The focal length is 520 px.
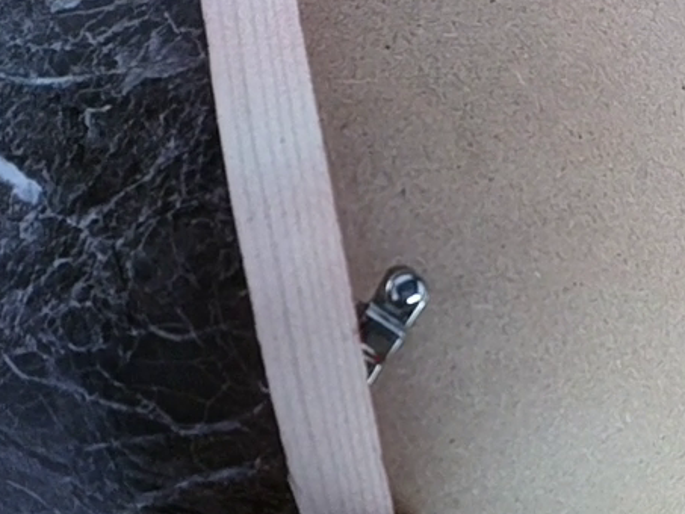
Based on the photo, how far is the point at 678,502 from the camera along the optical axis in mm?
97

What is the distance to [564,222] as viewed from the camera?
0.093 m

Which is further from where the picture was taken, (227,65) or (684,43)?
(684,43)

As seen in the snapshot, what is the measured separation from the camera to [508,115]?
9.2 cm

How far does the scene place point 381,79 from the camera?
90mm

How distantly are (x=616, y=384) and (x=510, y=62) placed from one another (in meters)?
0.068

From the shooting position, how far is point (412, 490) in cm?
9.1

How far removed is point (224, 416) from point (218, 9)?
7.4 centimetres

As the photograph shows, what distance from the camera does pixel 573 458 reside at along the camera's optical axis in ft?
0.307

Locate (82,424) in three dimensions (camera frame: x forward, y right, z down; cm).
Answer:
(9.3, -5.3, 3.3)

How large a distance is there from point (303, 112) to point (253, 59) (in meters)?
0.012

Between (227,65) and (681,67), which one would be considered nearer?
(227,65)

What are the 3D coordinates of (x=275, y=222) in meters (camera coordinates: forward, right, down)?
(0.077, -0.010, -0.005)

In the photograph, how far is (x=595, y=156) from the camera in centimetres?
9.4

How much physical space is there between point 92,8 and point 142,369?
7.6 cm

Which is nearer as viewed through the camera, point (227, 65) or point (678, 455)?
point (227, 65)

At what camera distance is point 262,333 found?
7.7 cm

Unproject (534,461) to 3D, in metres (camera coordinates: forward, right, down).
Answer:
(0.093, 0.038, 0.040)

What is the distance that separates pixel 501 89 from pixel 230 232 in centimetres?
5.8

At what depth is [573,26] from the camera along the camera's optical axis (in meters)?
0.094

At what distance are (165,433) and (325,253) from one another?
51mm
